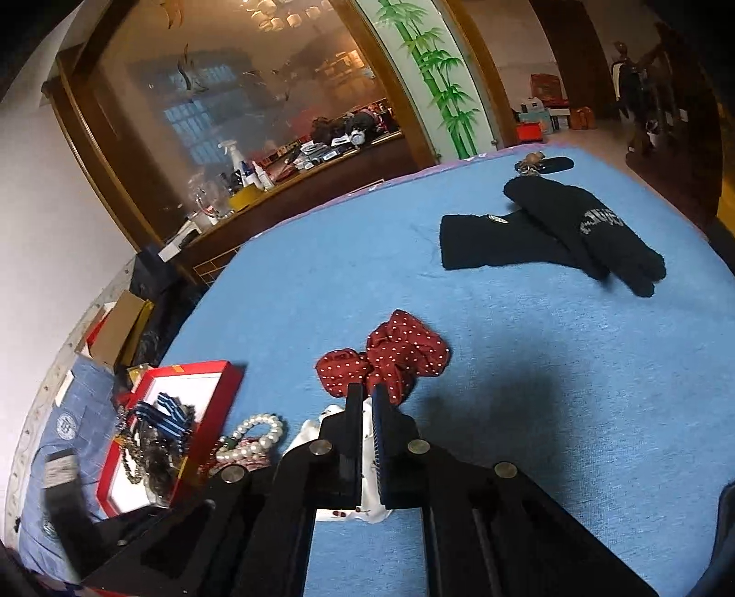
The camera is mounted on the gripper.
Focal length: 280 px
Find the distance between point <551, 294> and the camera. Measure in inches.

8.1

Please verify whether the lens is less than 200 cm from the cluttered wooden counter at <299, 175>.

Yes.

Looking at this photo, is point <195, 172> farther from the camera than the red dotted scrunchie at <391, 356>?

Yes.

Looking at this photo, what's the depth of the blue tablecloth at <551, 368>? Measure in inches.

6.5

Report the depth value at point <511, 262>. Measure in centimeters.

25.1

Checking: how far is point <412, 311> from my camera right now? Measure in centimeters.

26.9

